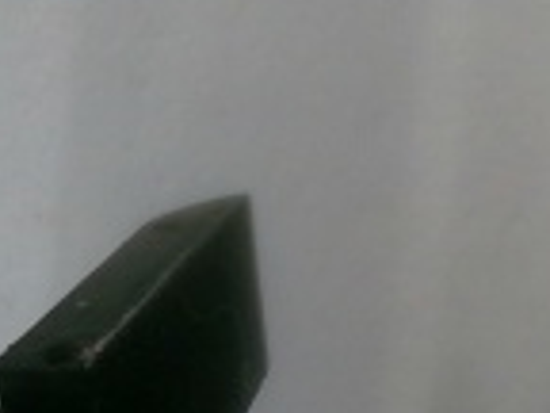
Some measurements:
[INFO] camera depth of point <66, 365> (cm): 7.3
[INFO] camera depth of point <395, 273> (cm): 17.8
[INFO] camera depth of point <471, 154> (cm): 17.4
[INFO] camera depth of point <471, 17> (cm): 17.4
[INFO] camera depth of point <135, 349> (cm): 7.9
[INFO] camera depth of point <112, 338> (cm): 7.5
